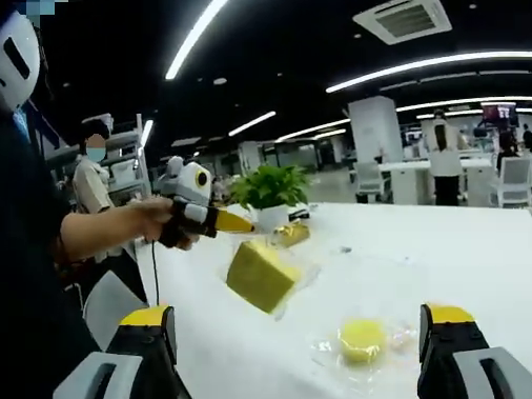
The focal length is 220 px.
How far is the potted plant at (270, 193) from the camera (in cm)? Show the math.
Real size ~ 27.0 cm
Edge pixels: (255, 209), (297, 168)
Size in the image = sqrt((297 - 255)**2 + (209 - 168)**2) = 59 px
Depth = focal length * real size / size in the image = 220 * 27.0 / 59 = 100.7 cm
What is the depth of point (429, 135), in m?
2.176
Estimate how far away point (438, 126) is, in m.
2.024
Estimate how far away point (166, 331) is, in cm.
7.7
